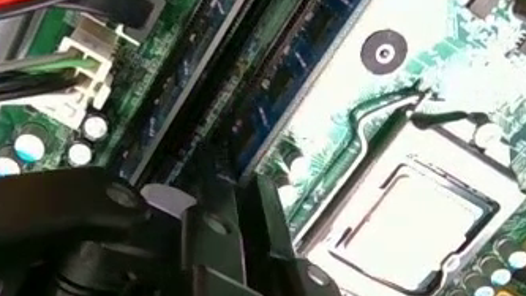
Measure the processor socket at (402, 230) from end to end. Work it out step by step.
Actual size ≈ 5.5 cm
Endpoints: (354, 295), (467, 144)
Size in the image = √((467 - 354)² + (295 - 144)²) = 189 px
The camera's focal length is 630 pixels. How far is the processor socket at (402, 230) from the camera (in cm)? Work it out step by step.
Depth = focal length · actual size / size in the image = 630 · 5.5 / 189 = 18.3 cm
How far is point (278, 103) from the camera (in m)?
0.148
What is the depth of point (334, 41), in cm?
13.5
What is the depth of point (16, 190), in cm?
10.3
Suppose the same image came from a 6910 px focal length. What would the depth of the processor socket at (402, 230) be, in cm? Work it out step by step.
Depth = focal length · actual size / size in the image = 6910 · 5.5 / 189 = 201.1 cm
